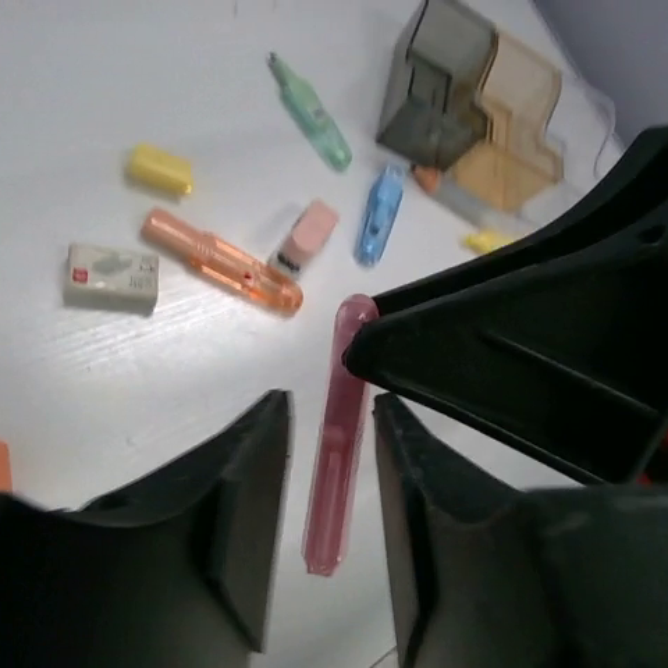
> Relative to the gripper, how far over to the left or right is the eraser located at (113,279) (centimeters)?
Left 13.6 centimeters
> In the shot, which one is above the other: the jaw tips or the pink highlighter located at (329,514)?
The jaw tips
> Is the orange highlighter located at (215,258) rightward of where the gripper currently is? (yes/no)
No
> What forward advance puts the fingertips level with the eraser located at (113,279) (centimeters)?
15.4 centimeters
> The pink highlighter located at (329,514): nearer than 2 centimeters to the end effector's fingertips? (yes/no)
No
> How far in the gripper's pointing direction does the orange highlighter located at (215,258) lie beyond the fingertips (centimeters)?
19.5 centimeters
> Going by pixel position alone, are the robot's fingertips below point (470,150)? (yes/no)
Yes
